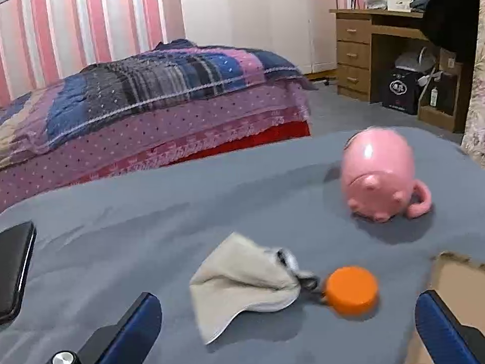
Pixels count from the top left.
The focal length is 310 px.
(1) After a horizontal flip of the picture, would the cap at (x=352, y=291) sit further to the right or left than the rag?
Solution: left
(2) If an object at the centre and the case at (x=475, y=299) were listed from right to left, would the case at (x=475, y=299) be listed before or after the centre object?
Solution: before
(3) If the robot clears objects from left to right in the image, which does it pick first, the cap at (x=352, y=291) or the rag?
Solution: the rag
